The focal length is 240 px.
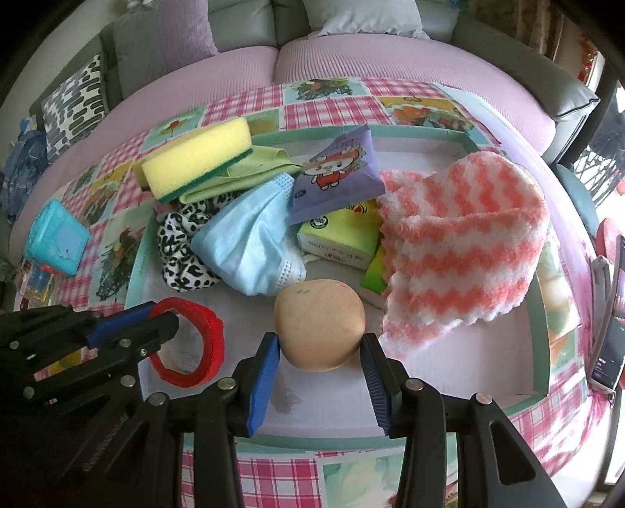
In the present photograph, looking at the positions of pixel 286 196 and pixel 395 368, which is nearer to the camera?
pixel 395 368

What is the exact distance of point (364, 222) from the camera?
140 millimetres

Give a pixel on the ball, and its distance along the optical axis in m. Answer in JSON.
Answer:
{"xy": [320, 324], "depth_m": 0.114}

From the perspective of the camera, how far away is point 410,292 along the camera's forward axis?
4.37 inches

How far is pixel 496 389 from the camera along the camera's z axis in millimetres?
113

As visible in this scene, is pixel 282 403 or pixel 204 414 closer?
pixel 204 414

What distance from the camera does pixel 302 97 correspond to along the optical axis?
26.3 cm

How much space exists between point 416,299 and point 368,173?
0.07m

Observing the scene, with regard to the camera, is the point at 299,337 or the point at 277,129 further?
the point at 277,129

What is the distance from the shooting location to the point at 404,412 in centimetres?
6.8

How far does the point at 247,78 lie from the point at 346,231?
472 mm

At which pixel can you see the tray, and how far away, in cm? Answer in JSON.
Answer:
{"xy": [462, 365], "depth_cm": 12.4}

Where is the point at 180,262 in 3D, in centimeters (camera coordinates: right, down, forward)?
(-9.0, -0.9, 14.0)

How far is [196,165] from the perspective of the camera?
117 mm

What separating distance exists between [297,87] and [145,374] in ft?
1.30

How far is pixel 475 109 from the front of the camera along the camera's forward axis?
0.761ft

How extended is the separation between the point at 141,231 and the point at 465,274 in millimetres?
277

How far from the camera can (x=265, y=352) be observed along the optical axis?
100mm

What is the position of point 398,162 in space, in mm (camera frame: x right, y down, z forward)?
(73, -101, 188)
